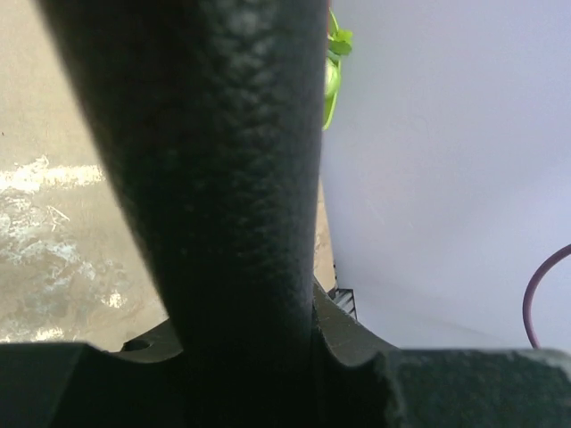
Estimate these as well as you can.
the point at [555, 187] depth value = 589 millimeters
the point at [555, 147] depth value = 579 millimeters
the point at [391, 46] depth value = 693 millimeters
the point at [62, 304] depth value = 353 millimeters
